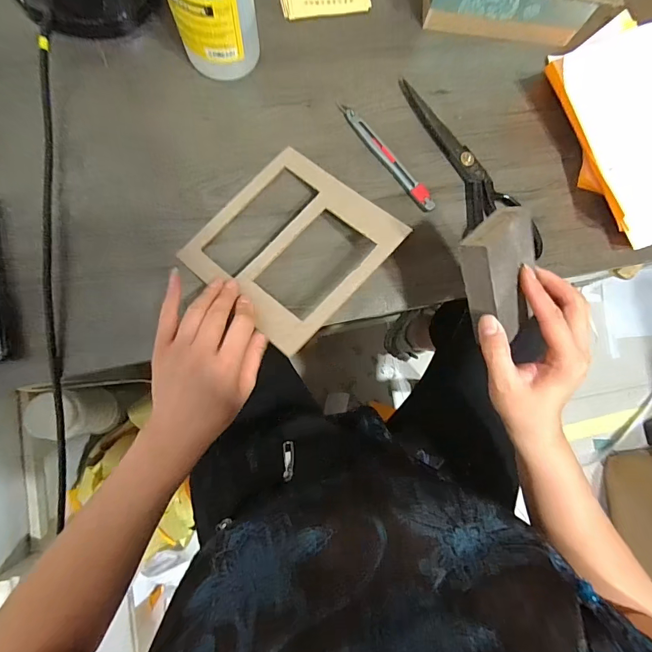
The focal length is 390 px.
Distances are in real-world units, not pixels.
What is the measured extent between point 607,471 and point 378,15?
4.182 feet

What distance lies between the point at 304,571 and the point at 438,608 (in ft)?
0.27

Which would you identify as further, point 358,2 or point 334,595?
point 358,2

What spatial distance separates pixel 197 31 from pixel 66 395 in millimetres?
548

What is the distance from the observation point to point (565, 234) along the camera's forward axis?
433 millimetres

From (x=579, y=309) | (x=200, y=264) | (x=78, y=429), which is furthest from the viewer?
(x=78, y=429)

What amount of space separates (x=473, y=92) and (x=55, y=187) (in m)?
0.47

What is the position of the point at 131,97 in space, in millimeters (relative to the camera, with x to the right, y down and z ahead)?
(-204, -241, 411)

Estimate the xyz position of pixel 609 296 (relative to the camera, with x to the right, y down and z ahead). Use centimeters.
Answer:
(90.0, -9.3, 118.5)

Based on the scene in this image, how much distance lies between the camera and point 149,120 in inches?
16.21

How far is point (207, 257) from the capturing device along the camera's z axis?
0.39m

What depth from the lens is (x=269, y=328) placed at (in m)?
0.35

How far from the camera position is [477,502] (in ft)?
0.96

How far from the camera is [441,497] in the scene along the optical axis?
0.965 feet

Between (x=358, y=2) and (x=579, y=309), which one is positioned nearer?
(x=579, y=309)

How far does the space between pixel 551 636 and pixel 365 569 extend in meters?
0.10

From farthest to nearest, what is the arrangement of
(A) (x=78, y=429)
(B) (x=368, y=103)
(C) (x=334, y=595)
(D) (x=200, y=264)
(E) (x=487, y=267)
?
1. (A) (x=78, y=429)
2. (B) (x=368, y=103)
3. (D) (x=200, y=264)
4. (E) (x=487, y=267)
5. (C) (x=334, y=595)

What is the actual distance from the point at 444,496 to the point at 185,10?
0.46m

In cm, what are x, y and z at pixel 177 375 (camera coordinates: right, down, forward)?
(-12.0, 4.0, 31.8)

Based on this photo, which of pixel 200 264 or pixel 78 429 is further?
pixel 78 429

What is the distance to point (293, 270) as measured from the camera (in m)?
0.40

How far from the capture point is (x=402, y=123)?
0.43m

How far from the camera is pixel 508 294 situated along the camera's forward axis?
309 mm
